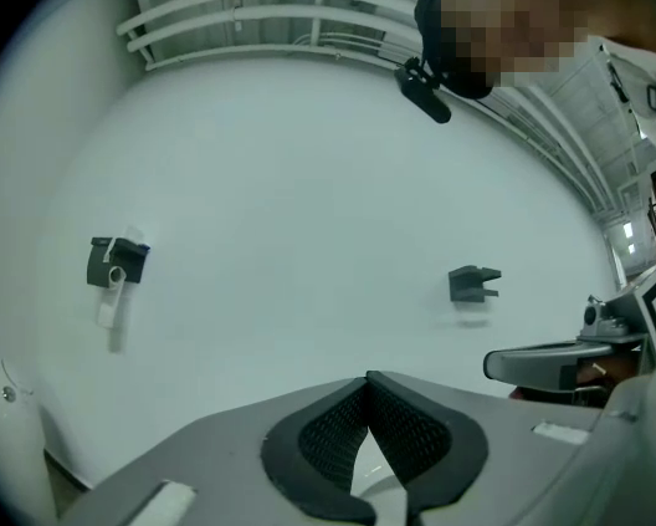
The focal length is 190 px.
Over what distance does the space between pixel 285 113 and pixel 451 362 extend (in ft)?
3.604

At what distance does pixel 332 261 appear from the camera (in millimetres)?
502

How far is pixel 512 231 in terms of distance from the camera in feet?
2.111

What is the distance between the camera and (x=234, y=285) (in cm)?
46.0

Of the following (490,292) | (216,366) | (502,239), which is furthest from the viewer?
(502,239)

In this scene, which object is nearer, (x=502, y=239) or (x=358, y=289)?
(x=358, y=289)

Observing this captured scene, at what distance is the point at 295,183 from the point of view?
1.858 ft

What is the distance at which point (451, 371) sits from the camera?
43.4cm

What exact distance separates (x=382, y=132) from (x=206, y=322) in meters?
0.920

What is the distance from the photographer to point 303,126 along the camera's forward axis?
0.656 m

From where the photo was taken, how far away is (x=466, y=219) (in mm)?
612

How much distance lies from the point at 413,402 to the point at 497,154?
1530 millimetres

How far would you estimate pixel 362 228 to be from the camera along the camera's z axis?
54.2cm

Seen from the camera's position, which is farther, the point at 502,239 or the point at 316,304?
the point at 502,239

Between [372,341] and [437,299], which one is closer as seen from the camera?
[372,341]

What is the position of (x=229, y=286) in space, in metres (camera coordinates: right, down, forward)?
(-0.252, 0.057, 0.457)

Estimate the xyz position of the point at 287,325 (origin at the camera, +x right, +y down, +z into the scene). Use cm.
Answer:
(-10.1, 15.0, 44.3)

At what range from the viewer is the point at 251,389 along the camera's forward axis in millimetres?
387

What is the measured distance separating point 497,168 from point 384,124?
750mm

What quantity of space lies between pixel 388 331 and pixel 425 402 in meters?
0.437

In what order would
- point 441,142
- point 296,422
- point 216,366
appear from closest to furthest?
point 296,422, point 216,366, point 441,142

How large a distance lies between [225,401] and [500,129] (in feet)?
7.654

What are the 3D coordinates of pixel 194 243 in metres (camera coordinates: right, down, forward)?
(-0.373, -0.059, 0.481)
